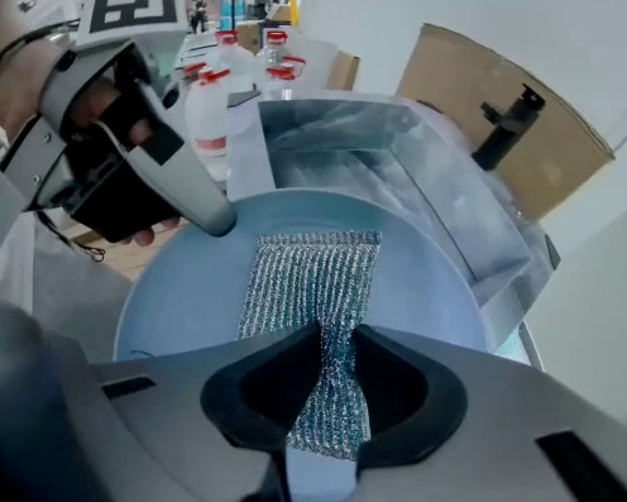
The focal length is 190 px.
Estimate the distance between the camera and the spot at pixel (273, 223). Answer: 143 millimeters
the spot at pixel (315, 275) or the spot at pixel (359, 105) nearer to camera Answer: The spot at pixel (315, 275)
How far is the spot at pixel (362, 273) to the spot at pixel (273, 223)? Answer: 75 millimeters
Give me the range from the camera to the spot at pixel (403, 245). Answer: 132 millimeters
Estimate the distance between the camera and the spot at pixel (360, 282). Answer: 109 millimeters
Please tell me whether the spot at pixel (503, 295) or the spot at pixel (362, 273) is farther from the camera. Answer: The spot at pixel (503, 295)
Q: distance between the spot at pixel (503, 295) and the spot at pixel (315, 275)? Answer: 221 millimeters
